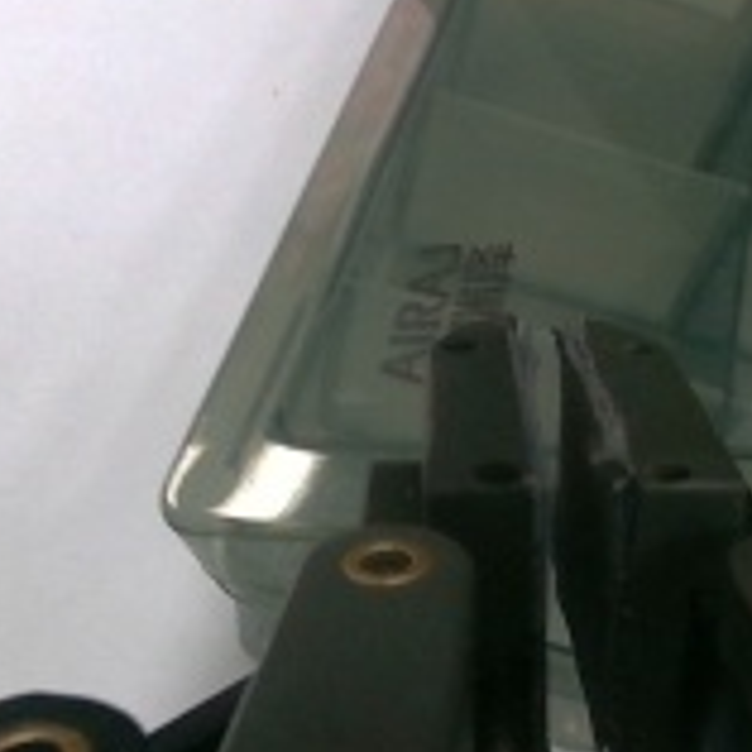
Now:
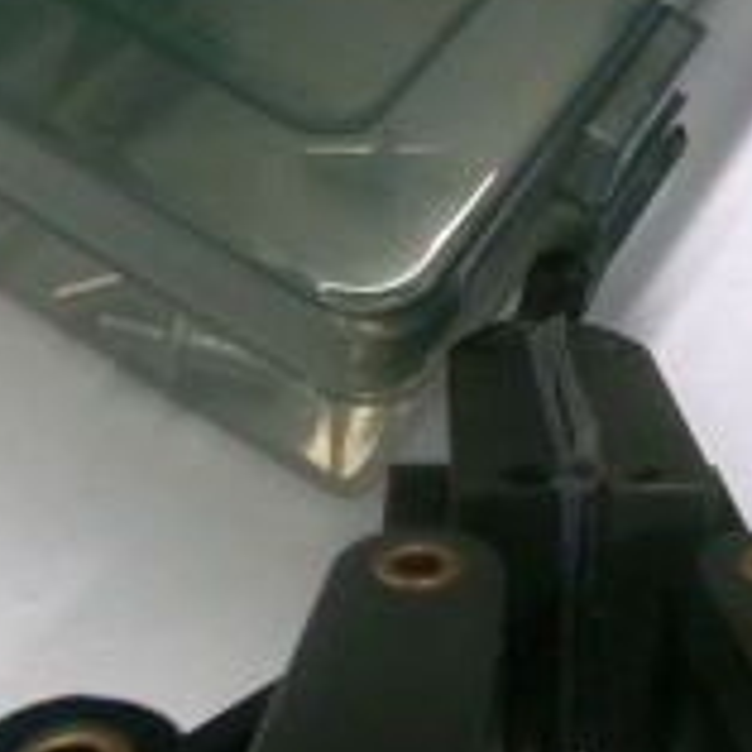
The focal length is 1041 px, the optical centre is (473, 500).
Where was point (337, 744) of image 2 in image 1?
on the gripper
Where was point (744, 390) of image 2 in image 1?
out of view
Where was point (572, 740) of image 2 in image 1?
on the gripper
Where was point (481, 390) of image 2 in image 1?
on the gripper
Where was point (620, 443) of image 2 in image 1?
on the gripper
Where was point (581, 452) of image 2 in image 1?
on the gripper
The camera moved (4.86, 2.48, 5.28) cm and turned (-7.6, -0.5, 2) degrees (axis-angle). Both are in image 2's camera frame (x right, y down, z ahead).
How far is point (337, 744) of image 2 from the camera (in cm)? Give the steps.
Same point in image 1: it moves with the camera, so can't triangulate
Estimated depth ≈ 6.1 cm
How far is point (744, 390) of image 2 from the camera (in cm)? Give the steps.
Same point in image 1: out of view, so can't triangulate
Estimated depth ≈ 13.4 cm
